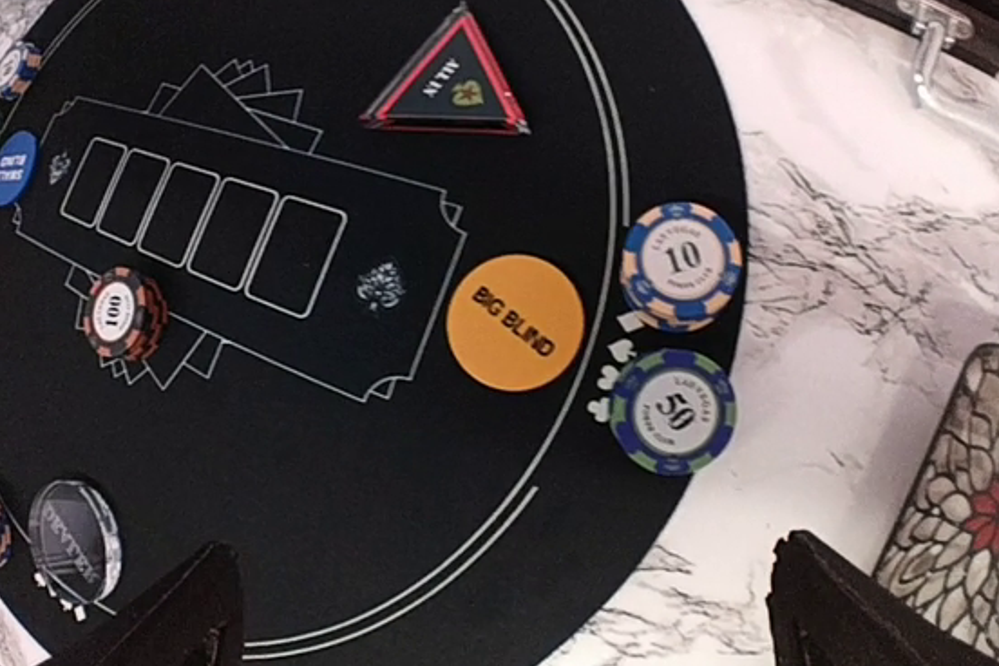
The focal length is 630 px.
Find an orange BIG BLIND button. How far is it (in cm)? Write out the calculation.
Location: (514, 323)
Edges: (447, 323), (583, 323)
Apparent size = 583 - 447 = 136 px
Physical size ≈ 4.9 cm
Depth = focal length × physical size / apparent size = 630 × 4.9 / 136 = 22.7 cm
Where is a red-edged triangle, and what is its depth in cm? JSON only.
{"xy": [451, 87], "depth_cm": 24.7}
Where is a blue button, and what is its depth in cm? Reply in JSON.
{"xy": [13, 169], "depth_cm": 29.3}
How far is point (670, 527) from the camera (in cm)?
19.9
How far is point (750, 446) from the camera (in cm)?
20.1
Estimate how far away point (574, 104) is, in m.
0.24
